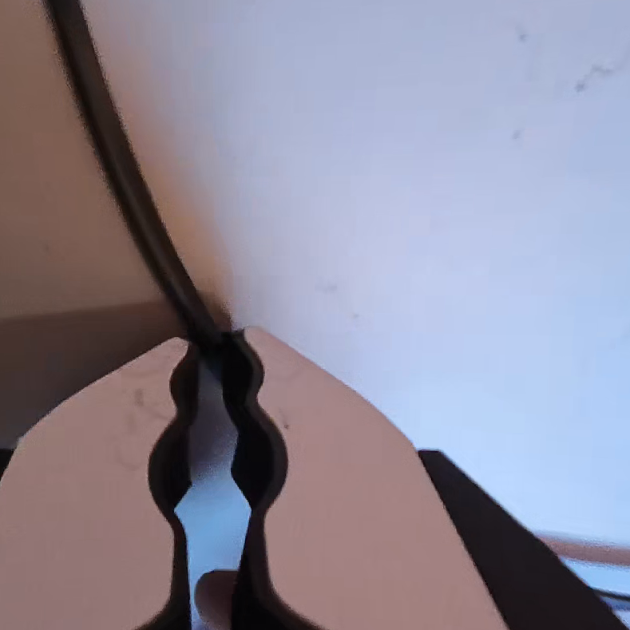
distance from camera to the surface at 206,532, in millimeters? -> 155
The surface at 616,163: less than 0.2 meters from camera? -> yes
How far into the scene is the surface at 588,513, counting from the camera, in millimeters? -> 178
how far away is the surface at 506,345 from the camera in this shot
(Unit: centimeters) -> 16.1
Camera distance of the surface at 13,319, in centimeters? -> 13.3
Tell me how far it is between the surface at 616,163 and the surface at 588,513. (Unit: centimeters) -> 8.8
